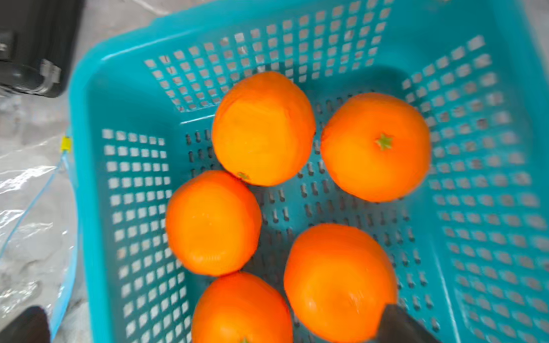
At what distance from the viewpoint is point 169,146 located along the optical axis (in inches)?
11.23

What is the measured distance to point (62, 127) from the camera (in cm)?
30.1

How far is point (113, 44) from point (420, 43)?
21.5cm

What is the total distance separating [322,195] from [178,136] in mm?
132

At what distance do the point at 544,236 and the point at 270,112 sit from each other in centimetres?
15.9

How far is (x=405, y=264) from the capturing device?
296 millimetres

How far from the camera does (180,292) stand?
273 mm

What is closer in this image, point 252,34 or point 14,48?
point 252,34

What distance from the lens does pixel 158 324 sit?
0.784 feet

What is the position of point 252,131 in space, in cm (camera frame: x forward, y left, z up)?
(22.9, 1.6, 2.6)

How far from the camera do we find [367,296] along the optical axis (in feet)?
0.755

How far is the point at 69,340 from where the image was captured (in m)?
0.294

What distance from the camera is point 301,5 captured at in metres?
0.204

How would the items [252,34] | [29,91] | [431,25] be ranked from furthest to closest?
1. [29,91]
2. [431,25]
3. [252,34]

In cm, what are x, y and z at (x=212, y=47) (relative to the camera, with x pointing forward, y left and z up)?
(21.8, 4.3, 7.9)

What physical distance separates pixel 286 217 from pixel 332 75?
0.118 meters

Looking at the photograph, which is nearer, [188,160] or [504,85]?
[504,85]

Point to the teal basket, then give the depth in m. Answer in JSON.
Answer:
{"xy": [89, 250], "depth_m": 0.191}
